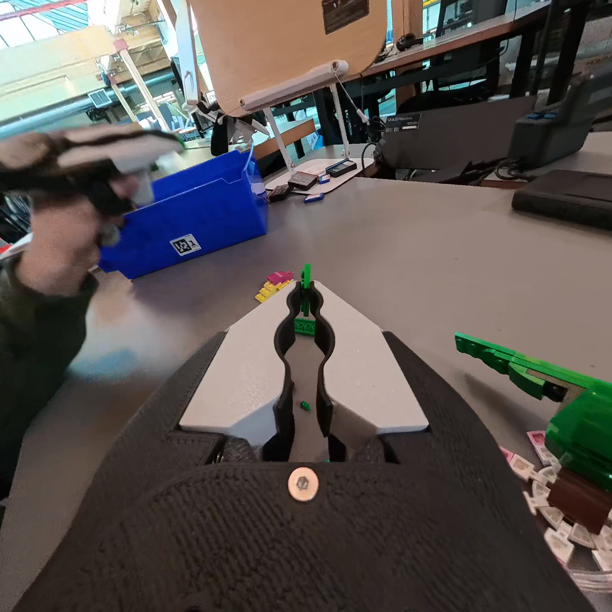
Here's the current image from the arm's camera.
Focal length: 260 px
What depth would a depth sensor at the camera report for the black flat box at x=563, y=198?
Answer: Roughly 24.1 centimeters
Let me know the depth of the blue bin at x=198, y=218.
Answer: Roughly 39.4 centimeters
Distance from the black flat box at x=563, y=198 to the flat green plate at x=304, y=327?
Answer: Roughly 27.1 centimeters
